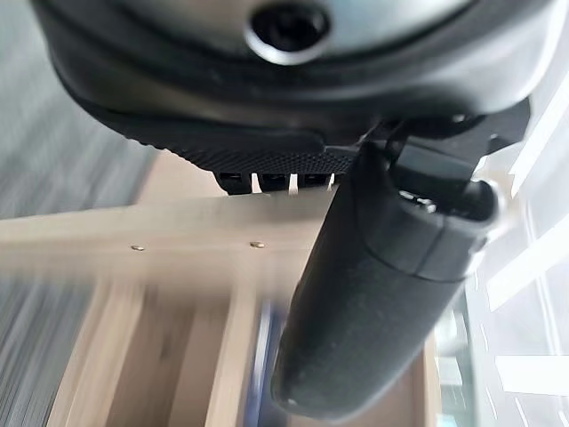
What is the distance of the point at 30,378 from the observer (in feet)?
1.633

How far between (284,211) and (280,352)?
0.054 m

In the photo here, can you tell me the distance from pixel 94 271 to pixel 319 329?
22.0 cm

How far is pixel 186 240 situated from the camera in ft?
0.453

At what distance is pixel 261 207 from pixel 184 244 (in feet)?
0.176

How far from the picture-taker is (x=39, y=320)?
51.7cm

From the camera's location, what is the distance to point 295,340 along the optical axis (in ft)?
0.239

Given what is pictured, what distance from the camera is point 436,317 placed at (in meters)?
0.062

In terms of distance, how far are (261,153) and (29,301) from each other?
0.675 meters

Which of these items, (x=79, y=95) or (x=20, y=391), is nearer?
(x=79, y=95)

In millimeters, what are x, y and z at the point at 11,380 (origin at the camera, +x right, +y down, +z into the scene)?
(-517, 282, 472)

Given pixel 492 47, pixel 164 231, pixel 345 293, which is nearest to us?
pixel 492 47

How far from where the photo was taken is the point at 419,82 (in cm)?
4.4

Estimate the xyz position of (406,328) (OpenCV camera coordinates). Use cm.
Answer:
(2.5, 2.4, 6.2)

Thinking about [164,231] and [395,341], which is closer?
[395,341]

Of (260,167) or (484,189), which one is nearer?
(484,189)

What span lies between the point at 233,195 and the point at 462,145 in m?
0.096

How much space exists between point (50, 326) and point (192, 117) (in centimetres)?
71.0

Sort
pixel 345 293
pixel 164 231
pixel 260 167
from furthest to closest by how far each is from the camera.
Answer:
pixel 164 231 → pixel 260 167 → pixel 345 293

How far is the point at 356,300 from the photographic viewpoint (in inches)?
2.38

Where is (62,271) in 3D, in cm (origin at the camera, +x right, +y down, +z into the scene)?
(-18.9, 3.8, 21.7)

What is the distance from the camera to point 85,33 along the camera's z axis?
42 millimetres

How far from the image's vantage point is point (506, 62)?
1.54 inches
